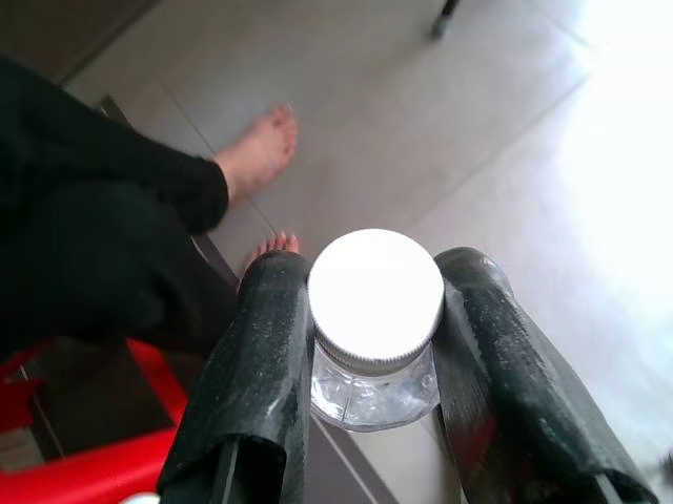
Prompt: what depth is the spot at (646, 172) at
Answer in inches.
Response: 25 inches.

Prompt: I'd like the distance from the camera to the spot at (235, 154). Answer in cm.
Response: 62 centimetres from the camera.

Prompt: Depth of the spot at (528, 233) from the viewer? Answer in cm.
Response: 66 centimetres, roughly.

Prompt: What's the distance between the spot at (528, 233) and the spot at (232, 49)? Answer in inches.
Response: The distance is about 27 inches.

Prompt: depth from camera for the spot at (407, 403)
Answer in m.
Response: 0.10 metres.

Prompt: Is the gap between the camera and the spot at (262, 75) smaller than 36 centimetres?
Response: no

